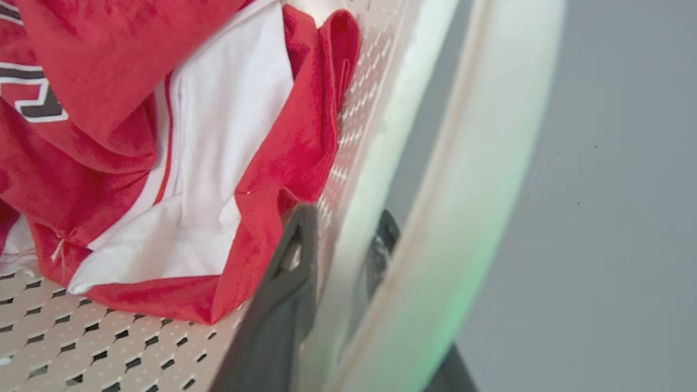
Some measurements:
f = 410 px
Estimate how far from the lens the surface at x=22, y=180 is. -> 16 centimeters
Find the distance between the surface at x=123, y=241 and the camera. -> 18 centimeters
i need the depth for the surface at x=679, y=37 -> 37 centimeters
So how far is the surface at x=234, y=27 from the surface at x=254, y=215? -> 9 centimeters
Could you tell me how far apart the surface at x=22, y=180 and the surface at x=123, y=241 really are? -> 5 centimeters
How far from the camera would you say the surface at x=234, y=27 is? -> 18 centimeters
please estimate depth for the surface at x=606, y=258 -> 34 centimeters
